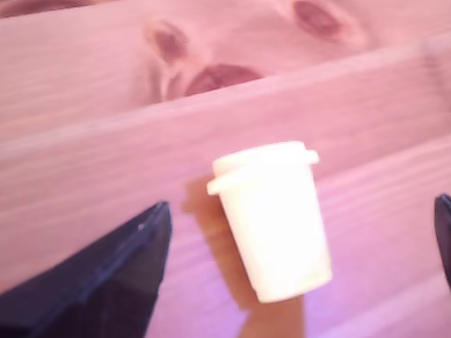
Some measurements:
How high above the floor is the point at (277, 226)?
Its height is 26 mm.
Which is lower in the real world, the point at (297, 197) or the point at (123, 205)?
It's the point at (123, 205).
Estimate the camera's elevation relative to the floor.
It's 173 mm up.
